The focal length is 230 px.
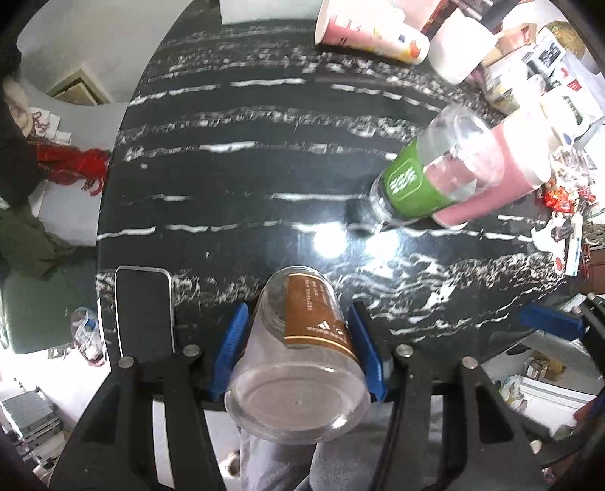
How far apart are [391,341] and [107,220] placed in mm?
295

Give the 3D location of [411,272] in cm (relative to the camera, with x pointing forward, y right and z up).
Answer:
(22.4, 12.0, -3.2)

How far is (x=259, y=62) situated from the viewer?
24.6 cm

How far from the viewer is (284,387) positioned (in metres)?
0.070

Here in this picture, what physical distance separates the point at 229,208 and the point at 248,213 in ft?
0.063

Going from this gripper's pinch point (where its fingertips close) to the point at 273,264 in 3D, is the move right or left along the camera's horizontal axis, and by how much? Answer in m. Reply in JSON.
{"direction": "left", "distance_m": 0.023}

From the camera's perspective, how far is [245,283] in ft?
0.686

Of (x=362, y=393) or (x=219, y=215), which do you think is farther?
(x=219, y=215)

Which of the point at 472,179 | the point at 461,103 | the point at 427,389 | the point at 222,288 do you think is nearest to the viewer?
the point at 427,389

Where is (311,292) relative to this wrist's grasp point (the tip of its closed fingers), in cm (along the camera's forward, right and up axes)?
(-0.1, 0.7, 0.6)

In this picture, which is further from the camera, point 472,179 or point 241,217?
point 241,217

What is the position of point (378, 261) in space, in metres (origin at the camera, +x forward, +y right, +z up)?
(0.223, 0.080, -0.020)

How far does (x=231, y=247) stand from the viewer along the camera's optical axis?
0.696 feet

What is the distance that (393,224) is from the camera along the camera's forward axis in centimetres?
22.1

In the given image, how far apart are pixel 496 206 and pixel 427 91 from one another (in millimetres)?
231

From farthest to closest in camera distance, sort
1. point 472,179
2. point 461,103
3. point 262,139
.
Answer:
point 461,103
point 262,139
point 472,179

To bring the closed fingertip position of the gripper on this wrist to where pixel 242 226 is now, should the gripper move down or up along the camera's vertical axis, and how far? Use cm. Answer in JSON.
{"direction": "up", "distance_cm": 4.9}

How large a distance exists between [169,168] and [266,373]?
23.3 cm

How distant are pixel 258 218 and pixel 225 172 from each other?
0.198ft

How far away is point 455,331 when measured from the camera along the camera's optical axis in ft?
0.722

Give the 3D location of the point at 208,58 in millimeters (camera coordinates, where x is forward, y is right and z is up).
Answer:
(242, -133, 271)

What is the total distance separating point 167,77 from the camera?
0.766 feet

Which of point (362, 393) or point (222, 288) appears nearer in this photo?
point (362, 393)

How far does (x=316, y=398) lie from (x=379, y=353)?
30mm

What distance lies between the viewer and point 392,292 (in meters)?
0.220

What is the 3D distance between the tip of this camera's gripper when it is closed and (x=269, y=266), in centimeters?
8.7

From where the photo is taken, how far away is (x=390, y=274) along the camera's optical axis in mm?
222
